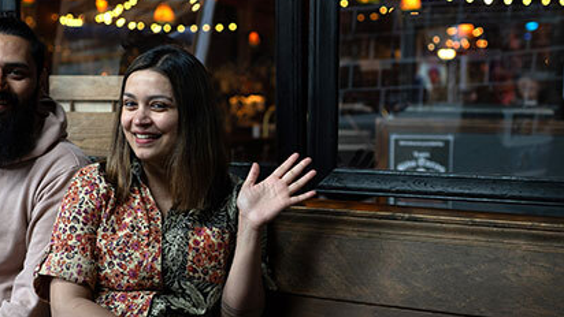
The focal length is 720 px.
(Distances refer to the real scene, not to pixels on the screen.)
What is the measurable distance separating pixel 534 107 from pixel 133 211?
4.19m

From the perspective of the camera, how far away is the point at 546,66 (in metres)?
5.52

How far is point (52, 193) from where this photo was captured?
198 cm

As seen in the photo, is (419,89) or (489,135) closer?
(489,135)

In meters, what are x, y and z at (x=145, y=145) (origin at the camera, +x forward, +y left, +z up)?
(1.73, 0.33, 0.03)

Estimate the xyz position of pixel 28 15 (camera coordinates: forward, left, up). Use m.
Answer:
(2.61, 0.93, 0.52)

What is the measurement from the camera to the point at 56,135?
6.85ft

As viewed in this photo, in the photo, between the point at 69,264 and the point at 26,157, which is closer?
the point at 69,264

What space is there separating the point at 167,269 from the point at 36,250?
447 mm

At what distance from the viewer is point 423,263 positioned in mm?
1665

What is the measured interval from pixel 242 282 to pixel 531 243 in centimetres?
65

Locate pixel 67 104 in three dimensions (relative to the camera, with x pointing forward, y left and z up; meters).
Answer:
(2.41, 0.73, 0.18)

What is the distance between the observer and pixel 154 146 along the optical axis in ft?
5.69

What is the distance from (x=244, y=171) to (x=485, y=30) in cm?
366

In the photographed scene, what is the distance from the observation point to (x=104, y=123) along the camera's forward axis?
2.33 m

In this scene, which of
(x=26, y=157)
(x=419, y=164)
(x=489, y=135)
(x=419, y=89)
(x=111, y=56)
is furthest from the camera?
(x=419, y=89)

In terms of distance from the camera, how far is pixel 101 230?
1.68 m

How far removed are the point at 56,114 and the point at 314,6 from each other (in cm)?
87

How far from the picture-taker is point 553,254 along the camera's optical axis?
5.15 ft

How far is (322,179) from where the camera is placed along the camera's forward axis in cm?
186

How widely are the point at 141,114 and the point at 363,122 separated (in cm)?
221

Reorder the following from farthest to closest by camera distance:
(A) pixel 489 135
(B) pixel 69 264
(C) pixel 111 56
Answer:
(A) pixel 489 135 > (C) pixel 111 56 > (B) pixel 69 264

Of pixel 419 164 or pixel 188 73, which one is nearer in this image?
pixel 188 73
